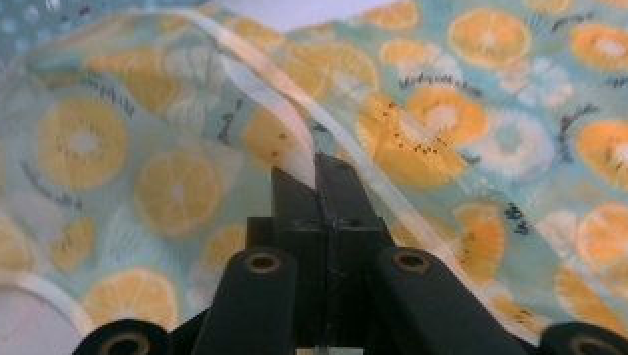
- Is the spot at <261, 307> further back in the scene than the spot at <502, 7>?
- nope
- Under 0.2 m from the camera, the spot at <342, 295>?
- yep
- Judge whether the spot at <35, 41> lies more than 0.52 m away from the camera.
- nope
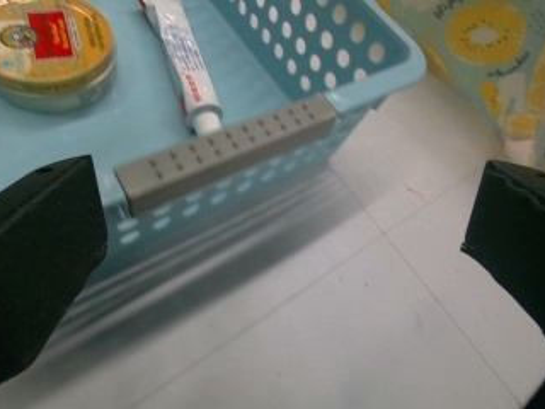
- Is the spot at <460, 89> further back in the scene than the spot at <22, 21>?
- yep
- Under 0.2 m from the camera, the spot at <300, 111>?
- yep
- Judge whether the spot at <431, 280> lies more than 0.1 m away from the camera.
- yep
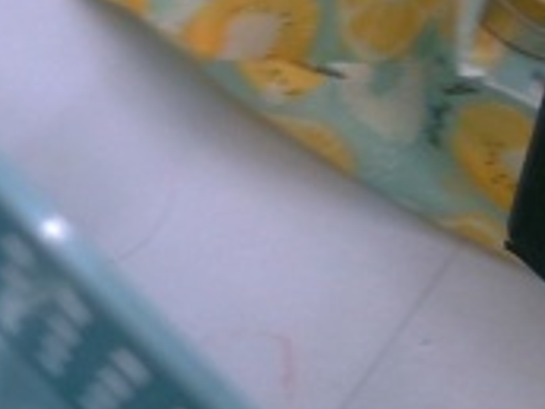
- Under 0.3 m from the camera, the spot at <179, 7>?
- yep
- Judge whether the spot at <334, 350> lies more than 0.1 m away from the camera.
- yep
